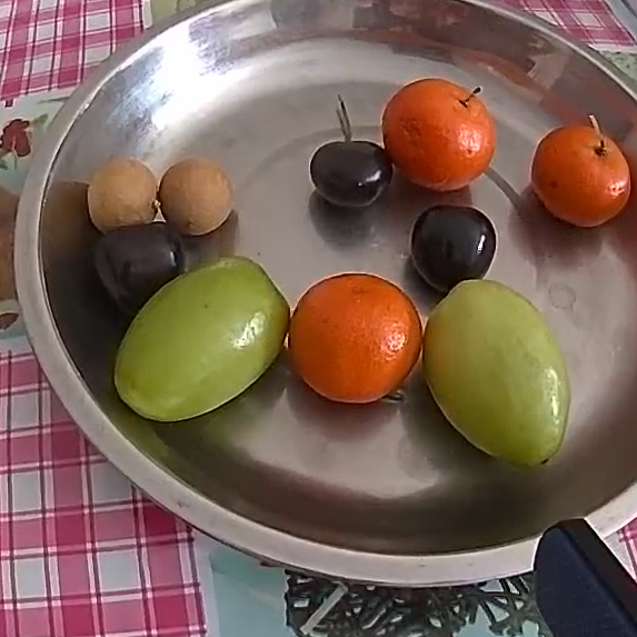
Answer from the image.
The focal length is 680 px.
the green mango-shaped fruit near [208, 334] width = 3.6 cm
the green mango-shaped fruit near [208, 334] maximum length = 5.2 cm
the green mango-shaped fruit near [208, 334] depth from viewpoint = 18.2 cm
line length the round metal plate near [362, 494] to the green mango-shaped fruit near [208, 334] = 6.4 cm
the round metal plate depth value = 19.0 cm
